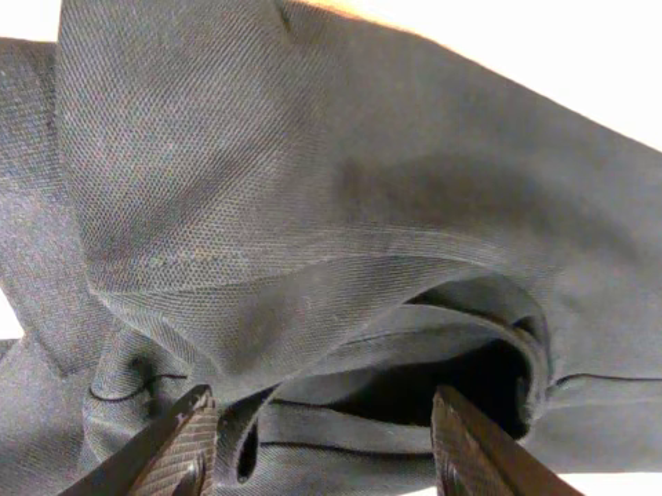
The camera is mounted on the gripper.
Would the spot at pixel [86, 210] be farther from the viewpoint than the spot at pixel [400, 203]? no
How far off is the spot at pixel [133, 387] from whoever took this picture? 6.0 inches
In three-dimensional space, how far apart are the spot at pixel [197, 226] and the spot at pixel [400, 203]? 2.6 inches
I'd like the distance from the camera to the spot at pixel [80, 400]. 6.8 inches
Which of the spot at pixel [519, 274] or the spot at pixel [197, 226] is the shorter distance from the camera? the spot at pixel [197, 226]
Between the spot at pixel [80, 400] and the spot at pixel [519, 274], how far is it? 7.1 inches
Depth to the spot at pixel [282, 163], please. 4.9 inches
